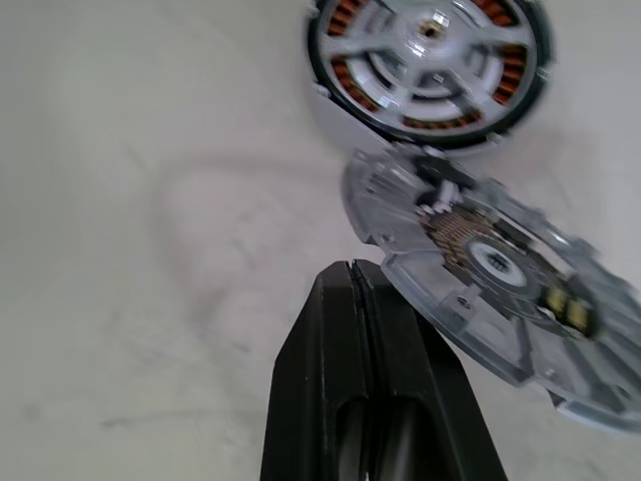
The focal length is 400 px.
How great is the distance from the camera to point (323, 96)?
6.53 inches

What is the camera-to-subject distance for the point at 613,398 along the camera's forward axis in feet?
0.256

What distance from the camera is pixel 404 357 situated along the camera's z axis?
0.205 feet

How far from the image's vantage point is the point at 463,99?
0.538 feet

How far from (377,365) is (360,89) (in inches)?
5.22

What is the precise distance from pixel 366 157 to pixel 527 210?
0.052 metres

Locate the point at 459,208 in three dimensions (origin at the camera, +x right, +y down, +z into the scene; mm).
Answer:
(42, -10, 116)

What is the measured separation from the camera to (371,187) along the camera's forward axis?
11.2 cm

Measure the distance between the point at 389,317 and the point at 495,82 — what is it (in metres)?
0.138

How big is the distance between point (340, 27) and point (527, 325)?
14.3cm

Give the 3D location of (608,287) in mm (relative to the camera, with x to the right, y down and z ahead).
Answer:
(83, 13, 111)

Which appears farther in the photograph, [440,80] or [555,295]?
[440,80]

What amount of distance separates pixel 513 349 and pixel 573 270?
0.177ft

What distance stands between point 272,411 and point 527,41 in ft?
0.574

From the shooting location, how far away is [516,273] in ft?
0.340

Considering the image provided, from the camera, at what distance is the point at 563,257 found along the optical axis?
114 mm

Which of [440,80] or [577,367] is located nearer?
[577,367]

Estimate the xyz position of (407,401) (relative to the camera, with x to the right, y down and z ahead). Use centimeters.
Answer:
(1.3, 2.3, 5.8)

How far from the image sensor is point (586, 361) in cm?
8.4

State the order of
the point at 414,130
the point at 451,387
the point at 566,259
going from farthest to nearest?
the point at 414,130 → the point at 566,259 → the point at 451,387

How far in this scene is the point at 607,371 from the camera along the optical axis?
0.278 ft

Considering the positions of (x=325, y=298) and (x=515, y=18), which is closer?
(x=325, y=298)

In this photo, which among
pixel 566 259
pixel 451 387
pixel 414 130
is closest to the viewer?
pixel 451 387
